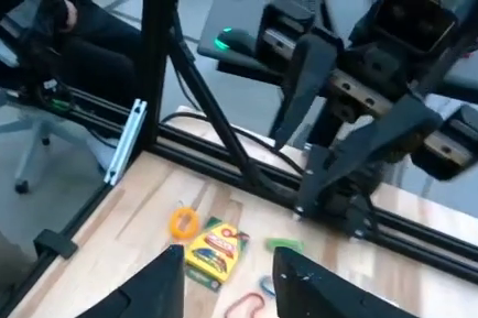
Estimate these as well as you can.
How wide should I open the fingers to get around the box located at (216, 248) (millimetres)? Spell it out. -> Seventy-one millimetres
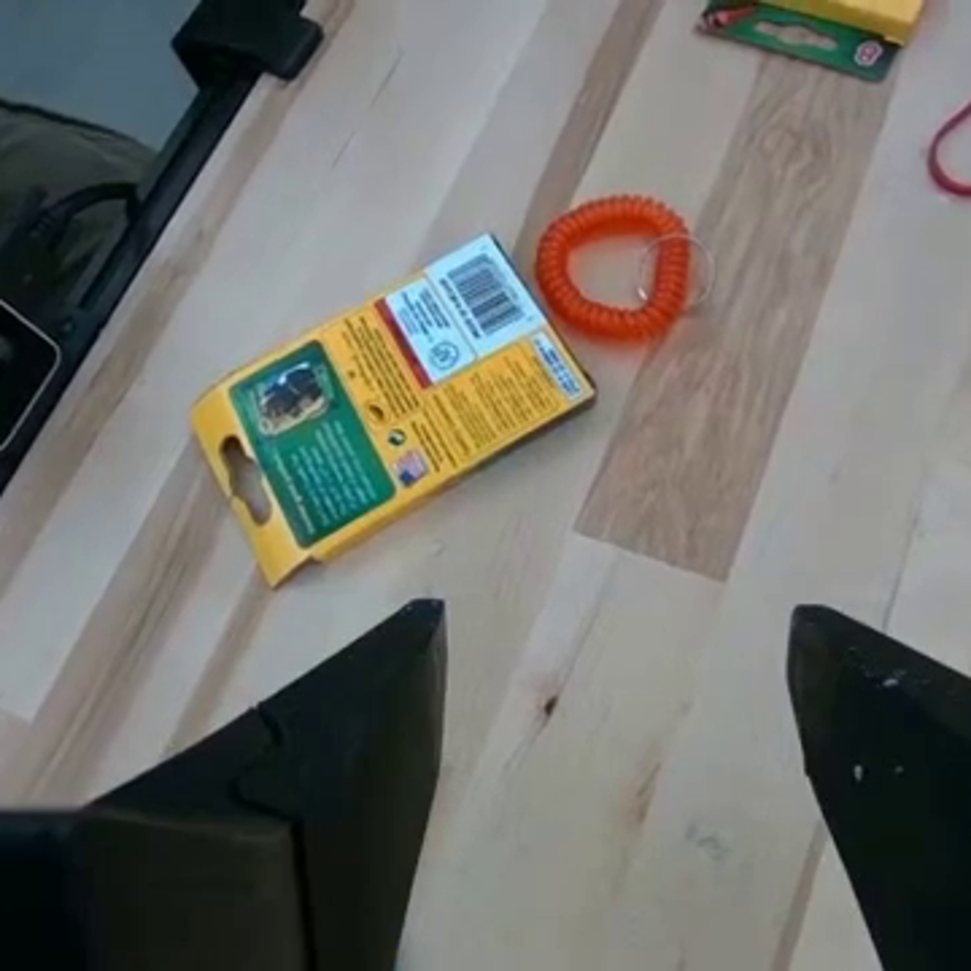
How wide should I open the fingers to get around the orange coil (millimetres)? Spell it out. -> Forty-nine millimetres
